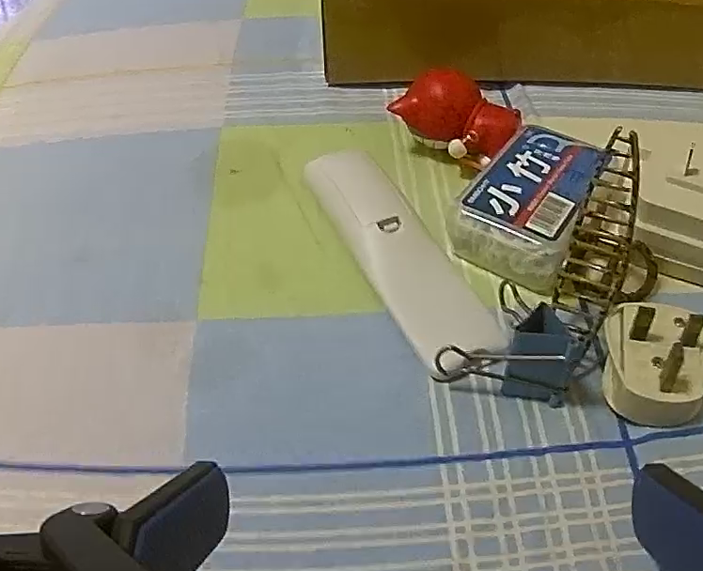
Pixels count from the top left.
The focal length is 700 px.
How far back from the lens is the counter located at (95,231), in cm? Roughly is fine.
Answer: 35 cm
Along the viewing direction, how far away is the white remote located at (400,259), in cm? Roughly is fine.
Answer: 31 cm
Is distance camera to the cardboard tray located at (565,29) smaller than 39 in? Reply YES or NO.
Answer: YES
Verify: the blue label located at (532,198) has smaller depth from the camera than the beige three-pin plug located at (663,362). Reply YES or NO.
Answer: NO
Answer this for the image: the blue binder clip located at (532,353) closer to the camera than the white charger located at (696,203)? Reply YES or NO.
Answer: YES
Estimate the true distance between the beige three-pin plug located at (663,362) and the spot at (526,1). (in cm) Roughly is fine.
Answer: 24 cm
